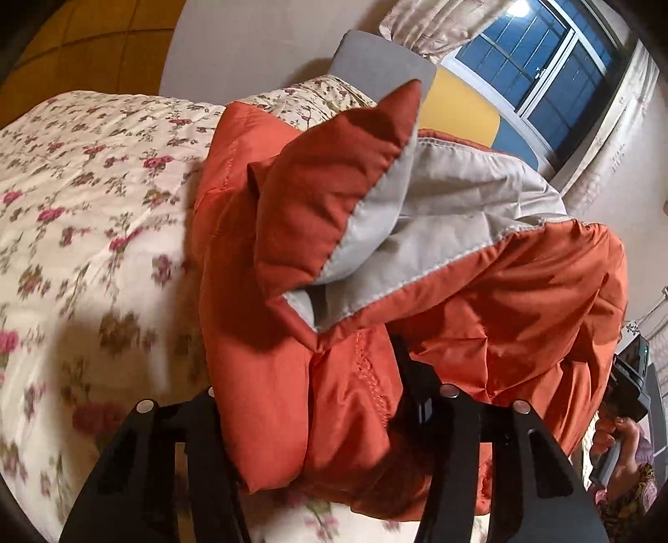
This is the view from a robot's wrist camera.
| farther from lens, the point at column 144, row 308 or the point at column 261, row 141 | The point at column 261, row 141 |
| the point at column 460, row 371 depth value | 11 centimetres |
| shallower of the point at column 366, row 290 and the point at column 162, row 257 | The point at column 366, row 290 |
